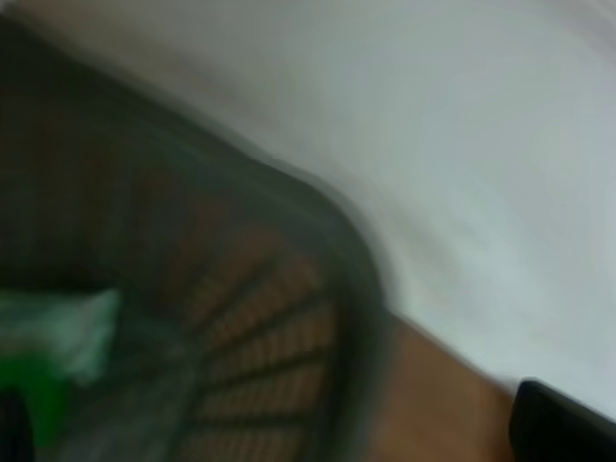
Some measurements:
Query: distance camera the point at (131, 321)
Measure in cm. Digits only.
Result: 44.6
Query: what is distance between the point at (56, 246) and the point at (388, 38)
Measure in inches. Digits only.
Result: 13.4
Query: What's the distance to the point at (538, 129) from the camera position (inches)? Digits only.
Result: 14.1
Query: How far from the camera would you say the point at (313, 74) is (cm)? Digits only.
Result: 40.6
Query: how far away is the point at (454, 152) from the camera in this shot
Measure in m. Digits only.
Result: 0.401
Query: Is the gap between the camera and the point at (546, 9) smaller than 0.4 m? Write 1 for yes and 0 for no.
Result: 1
